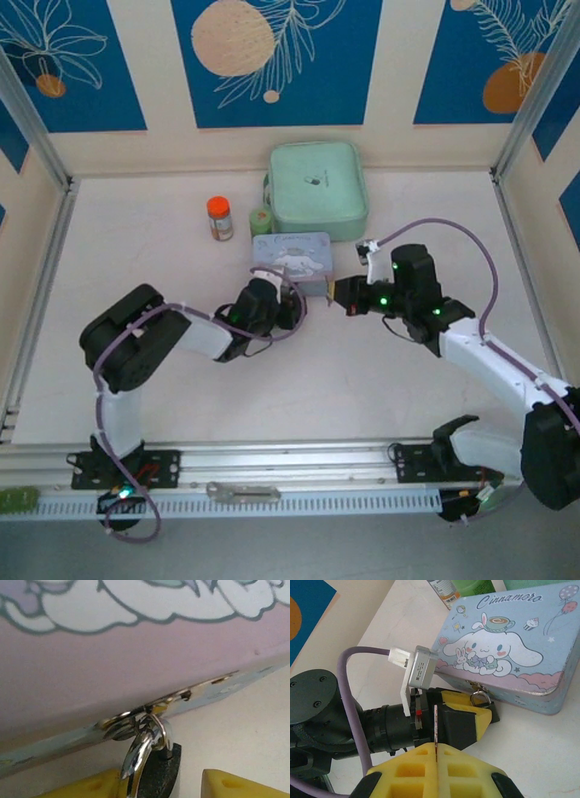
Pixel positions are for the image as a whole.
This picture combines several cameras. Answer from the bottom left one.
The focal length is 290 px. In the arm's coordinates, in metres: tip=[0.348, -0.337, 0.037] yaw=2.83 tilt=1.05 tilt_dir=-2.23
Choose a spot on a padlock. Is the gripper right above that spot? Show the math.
Padlock: pixel (155, 791)
Where the gripper would land: (161, 784)
Gap right in the image ≈ -0.010 m
Gap up in the image ≈ -0.004 m
Image right, in the arm's axes = (cos(yaw), sin(yaw)) = (cos(2.83), sin(2.83)) = (-0.952, 0.307)
Image up, in the arm's axes = (-sin(yaw), cos(yaw)) = (-0.307, -0.952)
Move = gap right × image right + gap up × image up = -0.010 × (-0.952, 0.307) + (-0.004) × (-0.307, -0.952) = (0.011, 0.001) m
Goal = tip + move = (0.348, -0.337) + (0.011, 0.001) = (0.359, -0.336) m
Distance to move = √(0.011² + 0.001²) = 0.011 m
Lined up (within 0.02 m)? 0.011 < 0.02, so yes
